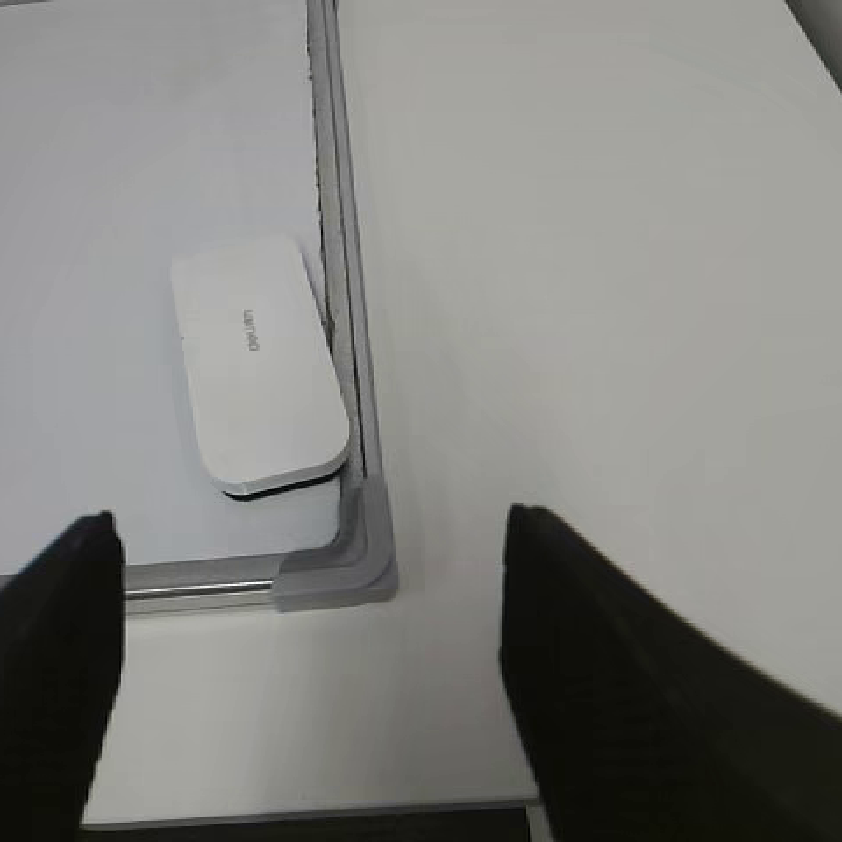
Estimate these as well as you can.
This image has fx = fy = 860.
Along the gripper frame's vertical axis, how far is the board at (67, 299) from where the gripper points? down 65 millimetres
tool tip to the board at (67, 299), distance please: 345 millimetres
